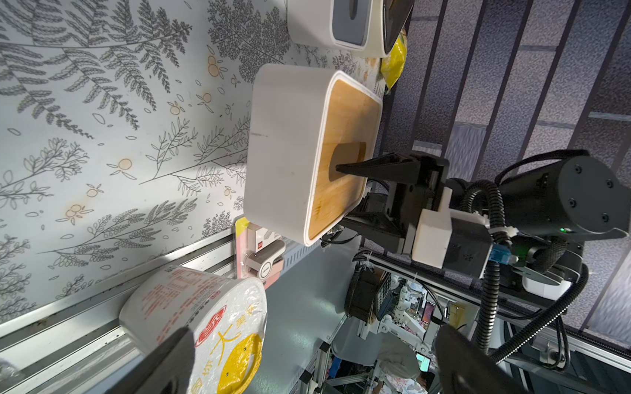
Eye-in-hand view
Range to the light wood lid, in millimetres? 204
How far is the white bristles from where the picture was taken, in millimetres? Not found
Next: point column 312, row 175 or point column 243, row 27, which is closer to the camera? point column 312, row 175
